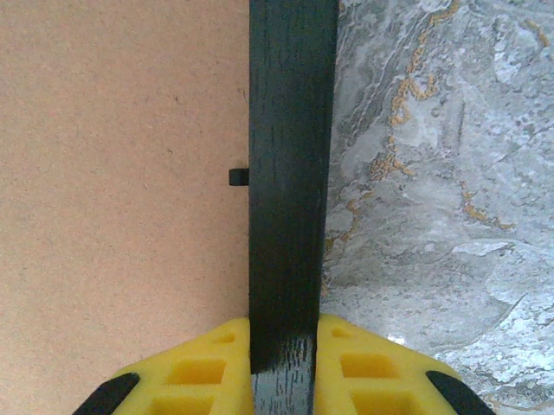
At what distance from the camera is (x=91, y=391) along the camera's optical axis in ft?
0.48

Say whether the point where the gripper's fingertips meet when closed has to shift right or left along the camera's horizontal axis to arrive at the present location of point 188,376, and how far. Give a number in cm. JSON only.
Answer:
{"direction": "left", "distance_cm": 2.0}

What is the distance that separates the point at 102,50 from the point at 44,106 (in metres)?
0.03

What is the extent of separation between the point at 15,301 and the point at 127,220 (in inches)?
2.62

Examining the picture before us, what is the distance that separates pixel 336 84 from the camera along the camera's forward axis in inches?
3.68

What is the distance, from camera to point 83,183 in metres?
0.12

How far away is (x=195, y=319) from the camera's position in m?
0.13

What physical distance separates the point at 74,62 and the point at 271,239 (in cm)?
8.4

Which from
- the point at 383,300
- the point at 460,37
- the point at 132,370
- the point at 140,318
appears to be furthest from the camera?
the point at 140,318

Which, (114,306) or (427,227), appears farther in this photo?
(114,306)

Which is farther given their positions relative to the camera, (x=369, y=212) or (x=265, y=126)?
(x=369, y=212)

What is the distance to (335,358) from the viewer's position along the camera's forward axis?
69 mm

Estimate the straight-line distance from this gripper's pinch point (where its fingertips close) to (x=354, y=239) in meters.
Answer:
0.04

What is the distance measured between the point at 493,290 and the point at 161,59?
12.2cm

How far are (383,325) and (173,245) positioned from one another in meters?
0.08

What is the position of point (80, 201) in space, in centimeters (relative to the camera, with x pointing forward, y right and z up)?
(12.3, -7.2, 0.2)

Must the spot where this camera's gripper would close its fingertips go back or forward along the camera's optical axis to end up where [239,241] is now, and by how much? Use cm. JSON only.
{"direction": "forward", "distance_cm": 2.4}

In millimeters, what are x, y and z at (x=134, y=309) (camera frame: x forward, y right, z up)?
(131, -56, -40)

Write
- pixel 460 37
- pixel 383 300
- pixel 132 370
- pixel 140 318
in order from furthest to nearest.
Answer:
pixel 140 318, pixel 383 300, pixel 460 37, pixel 132 370

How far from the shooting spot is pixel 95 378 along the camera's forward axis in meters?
0.14

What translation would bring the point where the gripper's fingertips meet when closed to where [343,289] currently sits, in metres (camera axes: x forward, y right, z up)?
(0.016, 0.020, 0.009)

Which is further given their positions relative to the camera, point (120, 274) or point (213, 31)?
point (120, 274)

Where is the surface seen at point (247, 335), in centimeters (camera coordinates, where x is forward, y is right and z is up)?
(8.1, -0.7, -3.0)

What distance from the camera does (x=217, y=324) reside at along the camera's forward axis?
126 millimetres

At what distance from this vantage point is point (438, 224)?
0.10m

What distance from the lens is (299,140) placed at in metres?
0.08

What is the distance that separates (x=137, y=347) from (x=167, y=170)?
75 millimetres
